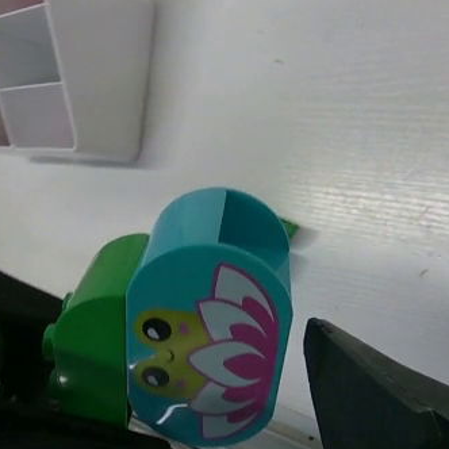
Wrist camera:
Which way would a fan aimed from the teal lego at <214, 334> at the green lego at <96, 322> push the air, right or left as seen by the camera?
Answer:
left
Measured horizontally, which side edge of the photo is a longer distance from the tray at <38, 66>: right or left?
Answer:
right
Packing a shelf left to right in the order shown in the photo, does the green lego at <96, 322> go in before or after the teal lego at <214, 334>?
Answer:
before
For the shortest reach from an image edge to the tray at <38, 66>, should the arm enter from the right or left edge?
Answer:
left
